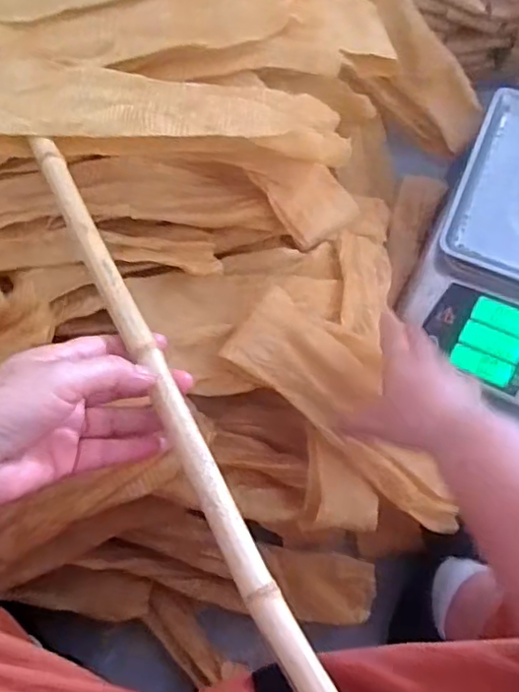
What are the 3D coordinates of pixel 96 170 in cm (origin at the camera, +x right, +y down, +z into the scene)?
(-13.9, -14.8, 51.1)

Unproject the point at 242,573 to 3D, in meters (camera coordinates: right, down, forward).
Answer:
(-0.009, 0.115, 0.296)

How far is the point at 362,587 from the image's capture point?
62.2 centimetres

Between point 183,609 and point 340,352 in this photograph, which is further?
point 183,609

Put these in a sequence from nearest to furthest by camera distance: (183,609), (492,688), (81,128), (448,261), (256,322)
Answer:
(492,688) → (81,128) → (256,322) → (183,609) → (448,261)

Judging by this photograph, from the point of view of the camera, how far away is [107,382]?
314 mm

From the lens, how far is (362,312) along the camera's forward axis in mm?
643

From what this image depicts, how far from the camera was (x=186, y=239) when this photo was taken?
552 mm

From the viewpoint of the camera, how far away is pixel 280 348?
52.8 centimetres

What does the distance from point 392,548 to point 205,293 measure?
370 mm

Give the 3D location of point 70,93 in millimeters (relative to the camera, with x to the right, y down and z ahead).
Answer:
(-147, -194, 467)

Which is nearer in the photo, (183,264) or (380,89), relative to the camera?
(183,264)

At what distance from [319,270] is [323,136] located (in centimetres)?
17.1

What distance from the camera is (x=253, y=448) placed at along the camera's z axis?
590 millimetres

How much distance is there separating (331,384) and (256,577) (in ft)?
0.86

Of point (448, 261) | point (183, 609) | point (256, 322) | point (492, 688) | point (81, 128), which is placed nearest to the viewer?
point (492, 688)

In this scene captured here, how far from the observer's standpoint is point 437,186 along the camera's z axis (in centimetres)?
80.0

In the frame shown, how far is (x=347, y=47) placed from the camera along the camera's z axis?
0.60 metres

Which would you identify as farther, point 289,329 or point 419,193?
point 419,193

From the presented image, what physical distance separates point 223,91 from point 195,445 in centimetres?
30.8

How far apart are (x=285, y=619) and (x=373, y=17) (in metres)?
0.60

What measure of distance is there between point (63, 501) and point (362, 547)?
348 millimetres

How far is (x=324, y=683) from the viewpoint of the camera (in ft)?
0.91
